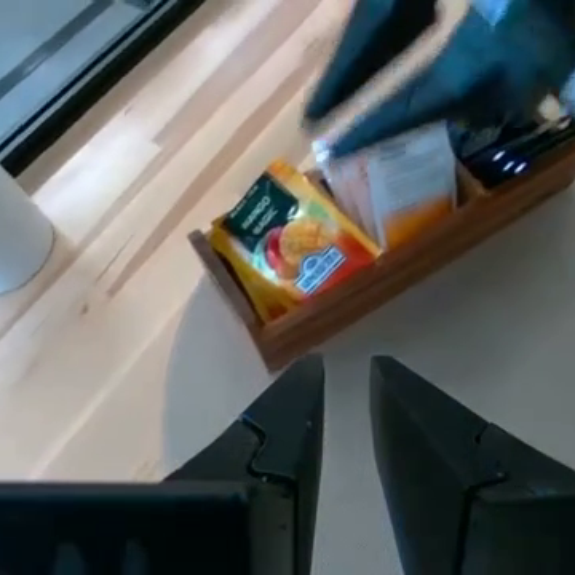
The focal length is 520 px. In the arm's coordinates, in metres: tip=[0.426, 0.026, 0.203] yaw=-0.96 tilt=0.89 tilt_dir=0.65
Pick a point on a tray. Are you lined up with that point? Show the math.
Tray: at (344, 304)
Going straight down, the gripper lands at: (346, 515)
Offset right in the picture ≈ 0.002 m
Offset up in the picture ≈ 0.110 m
Picture right, in the arm's axes = (cos(yaw), sin(yaw)) = (cos(-0.96), sin(-0.96)) = (0.574, -0.819)
Picture up, in the arm's axes = (-sin(yaw), cos(yaw)) = (0.819, 0.574)
Move = offset right · picture right + offset up · picture up = 0.002 · (0.574, -0.819) + 0.110 · (0.819, 0.574) = (0.091, 0.062) m
Target = tip + move = (0.426, 0.026) + (0.091, 0.062) = (0.517, 0.088) m
Length of the move = √(0.091² + 0.062²) = 0.110 m
Lined up (within 0.02 m)? 0.110 ≥ 0.02, so no
